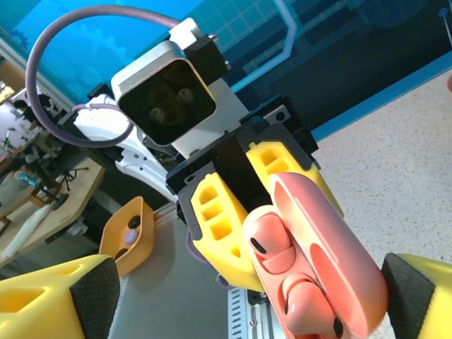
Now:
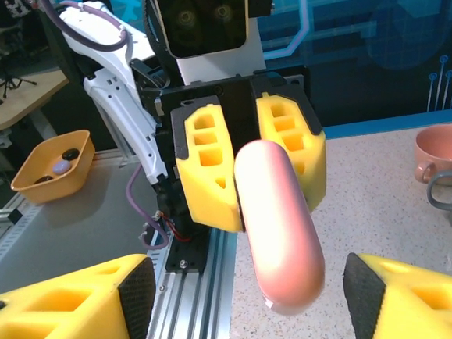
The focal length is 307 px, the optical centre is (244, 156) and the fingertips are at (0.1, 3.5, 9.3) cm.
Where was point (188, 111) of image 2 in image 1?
[191, 188]
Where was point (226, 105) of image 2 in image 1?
[225, 165]
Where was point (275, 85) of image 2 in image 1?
[259, 131]
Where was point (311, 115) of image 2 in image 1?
[297, 151]
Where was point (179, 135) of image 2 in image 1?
[189, 216]
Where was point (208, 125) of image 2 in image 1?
[211, 196]
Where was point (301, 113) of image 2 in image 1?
[289, 152]
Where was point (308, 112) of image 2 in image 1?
[295, 149]
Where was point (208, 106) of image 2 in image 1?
[207, 177]
